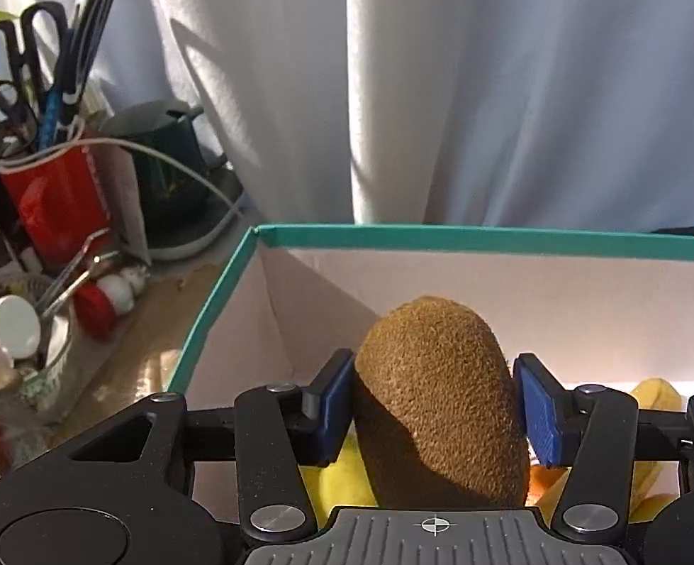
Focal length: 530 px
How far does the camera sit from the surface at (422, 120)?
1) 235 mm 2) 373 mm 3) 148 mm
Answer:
2
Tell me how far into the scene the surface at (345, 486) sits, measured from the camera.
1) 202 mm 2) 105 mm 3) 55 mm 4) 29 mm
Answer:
1
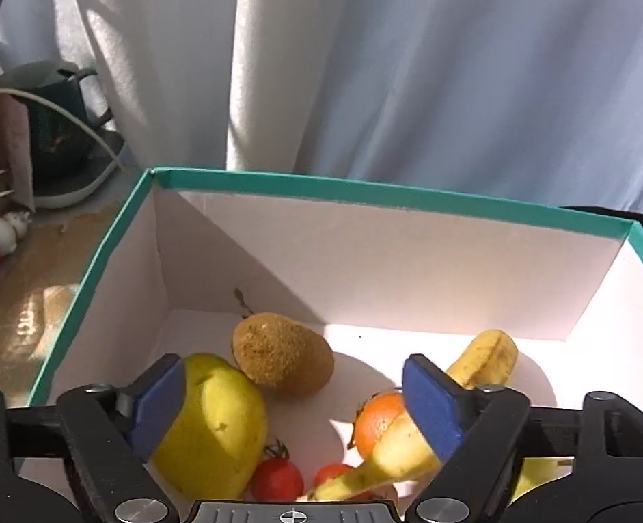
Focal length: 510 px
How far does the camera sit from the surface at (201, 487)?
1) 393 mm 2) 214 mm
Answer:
2
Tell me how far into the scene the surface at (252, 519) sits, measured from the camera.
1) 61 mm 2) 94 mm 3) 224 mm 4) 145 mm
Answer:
1
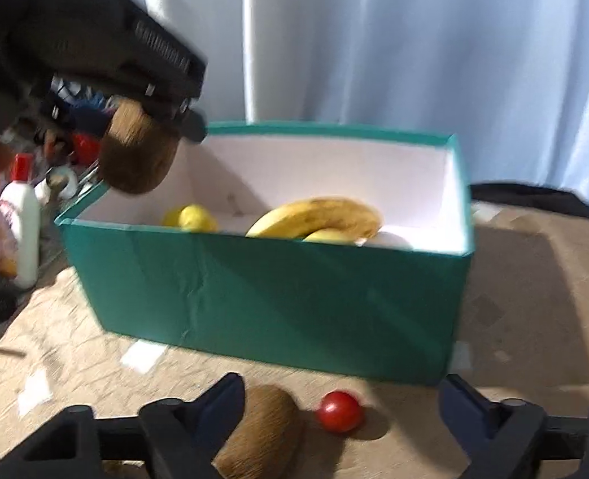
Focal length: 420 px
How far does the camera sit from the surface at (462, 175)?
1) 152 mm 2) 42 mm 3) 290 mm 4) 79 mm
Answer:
3
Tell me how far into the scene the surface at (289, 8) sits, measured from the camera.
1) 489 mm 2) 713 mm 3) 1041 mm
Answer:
1
